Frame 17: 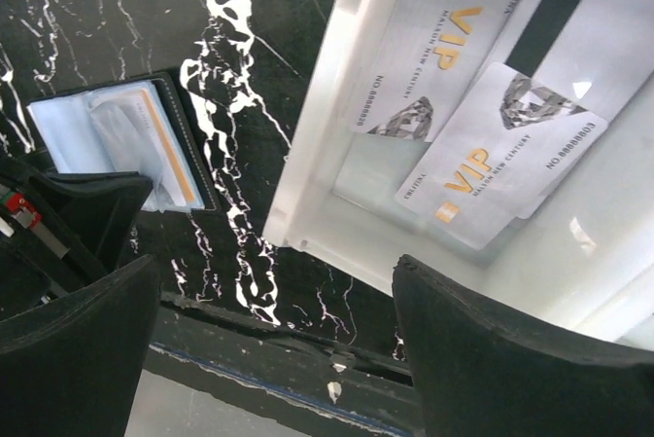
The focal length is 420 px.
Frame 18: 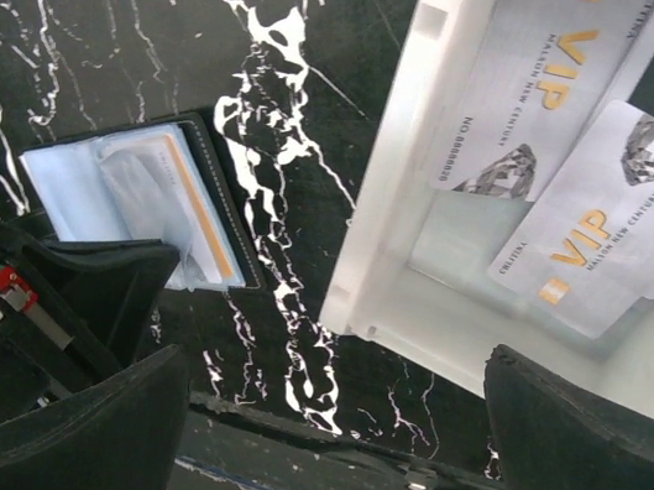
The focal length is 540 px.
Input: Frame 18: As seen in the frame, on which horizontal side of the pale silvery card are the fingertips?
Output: left
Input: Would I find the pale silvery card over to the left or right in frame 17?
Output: right
